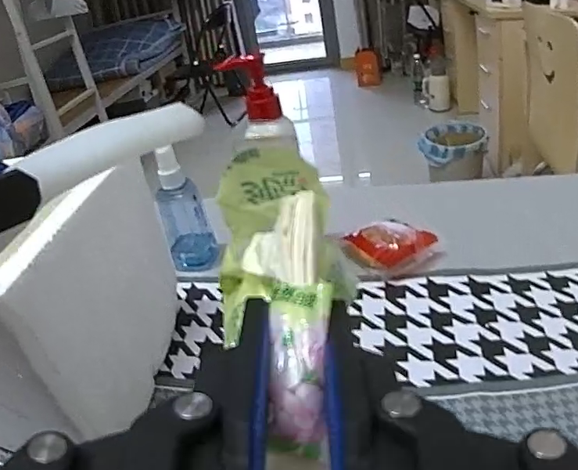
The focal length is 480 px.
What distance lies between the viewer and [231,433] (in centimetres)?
7.5

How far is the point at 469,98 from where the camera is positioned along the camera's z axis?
7.982ft

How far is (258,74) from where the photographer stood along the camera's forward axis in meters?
0.346

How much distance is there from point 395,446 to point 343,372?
0.060ft

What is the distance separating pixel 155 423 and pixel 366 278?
35.4 cm

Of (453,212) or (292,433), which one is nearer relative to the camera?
(292,433)

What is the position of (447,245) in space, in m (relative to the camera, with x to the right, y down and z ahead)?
(0.148, 0.011, 0.431)

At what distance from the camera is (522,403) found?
0.277m

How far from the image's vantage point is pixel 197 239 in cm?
46.0

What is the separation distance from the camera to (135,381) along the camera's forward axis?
314mm

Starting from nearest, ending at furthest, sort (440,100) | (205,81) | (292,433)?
(292,433) < (440,100) < (205,81)

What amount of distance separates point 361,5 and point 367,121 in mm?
1258

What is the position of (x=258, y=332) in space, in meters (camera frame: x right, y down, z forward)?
(-0.006, 0.020, 0.099)

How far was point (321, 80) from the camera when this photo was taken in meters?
3.555

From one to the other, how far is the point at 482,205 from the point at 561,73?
2.222 feet

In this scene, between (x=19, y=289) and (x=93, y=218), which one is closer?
(x=19, y=289)

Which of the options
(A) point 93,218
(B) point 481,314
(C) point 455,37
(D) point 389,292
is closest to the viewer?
(A) point 93,218

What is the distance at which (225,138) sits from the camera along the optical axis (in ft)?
9.270

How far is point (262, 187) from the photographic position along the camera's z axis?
13.2 cm

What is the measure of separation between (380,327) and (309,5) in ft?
12.368

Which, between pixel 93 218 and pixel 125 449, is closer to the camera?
pixel 125 449

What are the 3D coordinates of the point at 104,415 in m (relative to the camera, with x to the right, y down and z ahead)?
(-0.115, 0.115, 0.270)

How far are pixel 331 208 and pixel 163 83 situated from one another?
3163mm
